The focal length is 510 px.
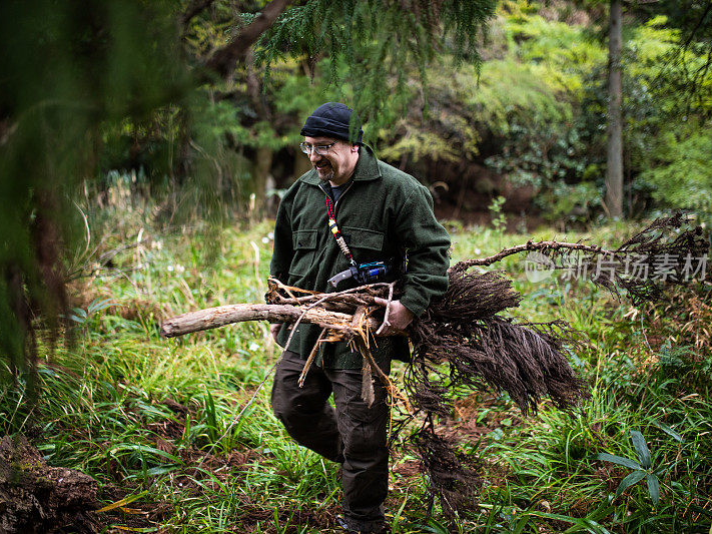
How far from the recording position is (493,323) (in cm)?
265

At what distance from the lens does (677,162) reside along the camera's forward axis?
30.8ft

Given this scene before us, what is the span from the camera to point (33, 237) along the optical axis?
1.19 meters

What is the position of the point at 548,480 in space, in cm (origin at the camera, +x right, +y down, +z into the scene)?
(110, 123, 297)

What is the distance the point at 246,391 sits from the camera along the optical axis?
3930 millimetres

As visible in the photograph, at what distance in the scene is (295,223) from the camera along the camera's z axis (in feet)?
9.04

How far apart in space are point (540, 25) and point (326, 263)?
10.4m

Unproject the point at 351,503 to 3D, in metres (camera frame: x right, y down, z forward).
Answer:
(-0.02, 1.19, 2.58)

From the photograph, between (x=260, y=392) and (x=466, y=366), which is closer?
(x=466, y=366)

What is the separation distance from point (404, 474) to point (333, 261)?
1.56m

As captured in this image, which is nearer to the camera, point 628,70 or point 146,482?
point 146,482

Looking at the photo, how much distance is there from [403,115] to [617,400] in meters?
2.52

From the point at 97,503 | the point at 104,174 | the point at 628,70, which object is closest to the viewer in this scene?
the point at 104,174

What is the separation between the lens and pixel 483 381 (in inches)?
101

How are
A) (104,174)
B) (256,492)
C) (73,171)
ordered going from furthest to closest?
1. (256,492)
2. (104,174)
3. (73,171)

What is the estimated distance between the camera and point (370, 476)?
99.9 inches

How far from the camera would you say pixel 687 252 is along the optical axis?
12.5 ft

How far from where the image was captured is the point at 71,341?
125 cm

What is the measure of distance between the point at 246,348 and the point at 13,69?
368cm

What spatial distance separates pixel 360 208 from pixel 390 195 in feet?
0.52

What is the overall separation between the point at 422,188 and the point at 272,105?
28.4 feet

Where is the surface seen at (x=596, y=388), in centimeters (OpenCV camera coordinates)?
(159, 80, 343)

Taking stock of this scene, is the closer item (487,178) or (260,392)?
(260,392)
